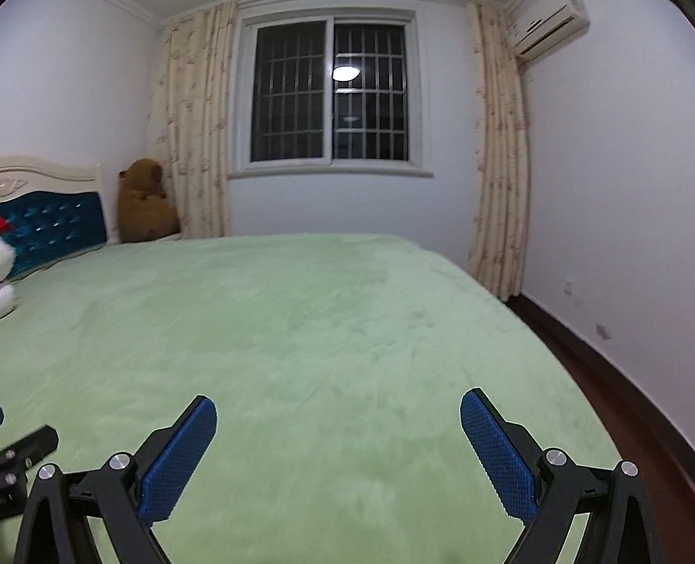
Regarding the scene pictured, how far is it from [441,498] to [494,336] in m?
0.30

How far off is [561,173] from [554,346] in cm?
119.5

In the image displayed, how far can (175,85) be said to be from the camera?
1.90 metres

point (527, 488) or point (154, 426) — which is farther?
point (154, 426)

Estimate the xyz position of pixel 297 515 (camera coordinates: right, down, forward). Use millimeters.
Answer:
(-31, 149, 153)

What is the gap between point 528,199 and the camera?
213.7cm

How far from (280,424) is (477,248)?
2320 millimetres

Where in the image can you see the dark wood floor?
(629,424)

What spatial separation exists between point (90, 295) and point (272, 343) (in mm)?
656

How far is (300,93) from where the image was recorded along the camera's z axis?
2.32 meters

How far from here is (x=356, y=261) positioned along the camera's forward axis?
90.6 centimetres

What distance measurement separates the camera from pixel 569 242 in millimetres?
1649

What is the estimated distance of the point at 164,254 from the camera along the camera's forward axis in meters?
1.18

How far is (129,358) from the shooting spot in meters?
0.34

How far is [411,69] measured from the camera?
2.16 meters

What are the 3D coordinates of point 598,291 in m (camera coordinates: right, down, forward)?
(1.485, 0.006, 1.362)

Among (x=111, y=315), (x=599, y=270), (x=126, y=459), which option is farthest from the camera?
(x=599, y=270)

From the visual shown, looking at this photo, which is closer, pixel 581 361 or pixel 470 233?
pixel 581 361
